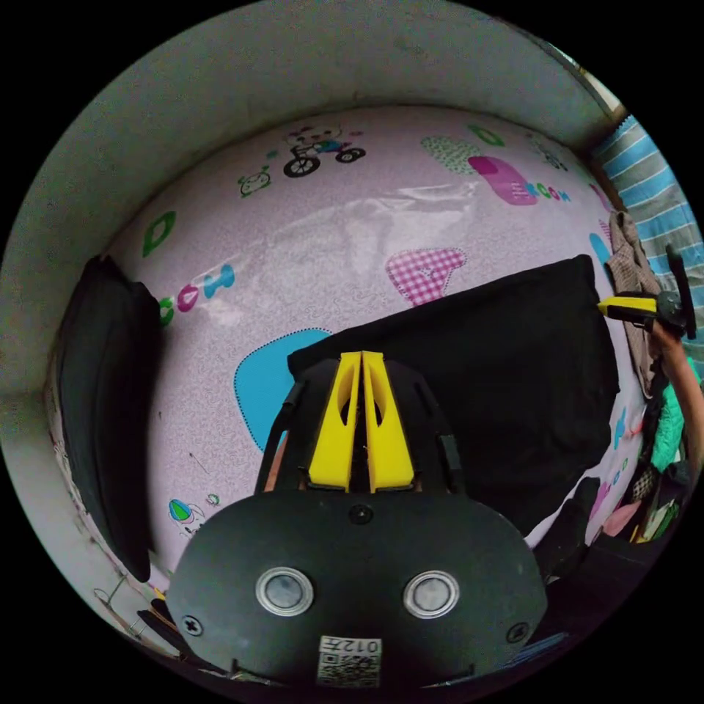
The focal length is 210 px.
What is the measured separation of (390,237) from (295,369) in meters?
0.17

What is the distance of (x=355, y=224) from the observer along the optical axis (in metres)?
0.20

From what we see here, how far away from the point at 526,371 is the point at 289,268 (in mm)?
276

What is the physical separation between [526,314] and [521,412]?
107 millimetres

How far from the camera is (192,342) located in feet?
0.64

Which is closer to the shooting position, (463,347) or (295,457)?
(295,457)

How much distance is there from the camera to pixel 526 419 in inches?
6.76

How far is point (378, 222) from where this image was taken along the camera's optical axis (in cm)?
20.0

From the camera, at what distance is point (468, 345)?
182mm

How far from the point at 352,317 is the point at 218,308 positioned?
149mm

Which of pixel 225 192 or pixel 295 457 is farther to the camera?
pixel 225 192

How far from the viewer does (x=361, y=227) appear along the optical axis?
199 mm

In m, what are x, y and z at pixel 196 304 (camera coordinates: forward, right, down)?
(0.197, -0.188, -0.063)

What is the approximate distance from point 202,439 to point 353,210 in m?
0.32

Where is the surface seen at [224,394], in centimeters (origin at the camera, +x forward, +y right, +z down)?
(19.1, -13.8, 3.9)

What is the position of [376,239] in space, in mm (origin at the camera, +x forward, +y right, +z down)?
(198, 23, -126)

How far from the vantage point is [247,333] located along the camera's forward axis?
194 mm

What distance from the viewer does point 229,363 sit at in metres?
0.19

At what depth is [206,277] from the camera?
7.83 inches

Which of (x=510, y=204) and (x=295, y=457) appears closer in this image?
(x=295, y=457)

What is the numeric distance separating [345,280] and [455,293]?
11.3 centimetres
